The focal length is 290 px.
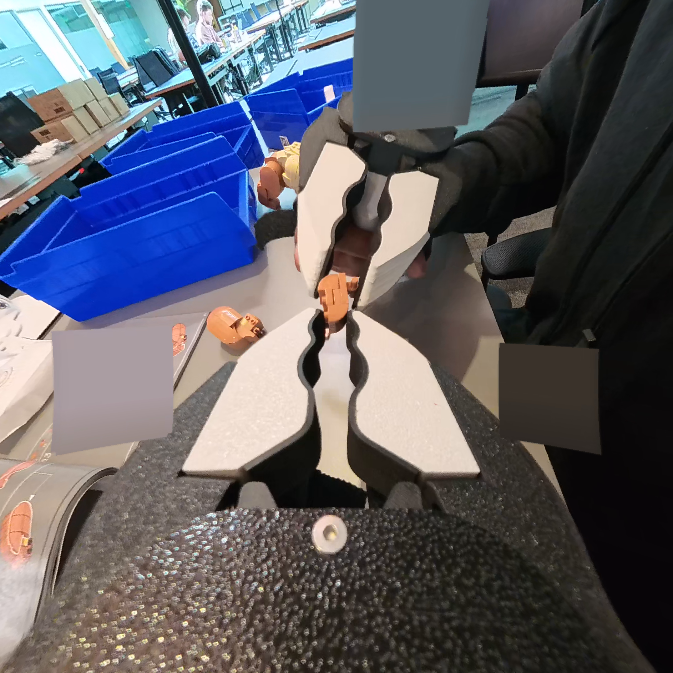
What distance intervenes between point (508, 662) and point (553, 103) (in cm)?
39.5

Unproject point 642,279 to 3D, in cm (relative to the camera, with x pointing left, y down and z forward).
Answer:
(-15.6, -2.9, 14.8)

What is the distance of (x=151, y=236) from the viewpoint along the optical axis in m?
0.33

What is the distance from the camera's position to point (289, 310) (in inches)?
12.45

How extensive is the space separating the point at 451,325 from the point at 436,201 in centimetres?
12.6

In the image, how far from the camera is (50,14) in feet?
14.57

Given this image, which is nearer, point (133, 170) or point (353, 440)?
point (353, 440)

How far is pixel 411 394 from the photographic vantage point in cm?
8.2

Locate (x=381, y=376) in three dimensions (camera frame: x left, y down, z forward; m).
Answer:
(-0.014, 0.012, 0.088)

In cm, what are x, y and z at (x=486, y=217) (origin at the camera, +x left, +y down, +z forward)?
(-16.0, -12.7, 30.9)

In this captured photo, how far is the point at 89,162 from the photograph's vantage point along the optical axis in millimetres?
1978

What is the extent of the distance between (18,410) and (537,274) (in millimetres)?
527

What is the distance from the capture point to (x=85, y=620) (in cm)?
3.9

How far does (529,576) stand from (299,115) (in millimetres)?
876

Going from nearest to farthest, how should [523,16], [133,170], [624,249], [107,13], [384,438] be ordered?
[384,438] < [624,249] < [133,170] < [523,16] < [107,13]

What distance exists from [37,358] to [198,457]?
39.9 centimetres

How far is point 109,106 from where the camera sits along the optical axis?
229.3 centimetres

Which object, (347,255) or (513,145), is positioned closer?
(347,255)

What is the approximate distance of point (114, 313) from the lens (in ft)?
1.30

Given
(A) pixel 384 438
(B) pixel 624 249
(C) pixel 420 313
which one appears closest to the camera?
(A) pixel 384 438

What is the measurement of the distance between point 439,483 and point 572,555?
23 mm

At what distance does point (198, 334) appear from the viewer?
0.32 meters
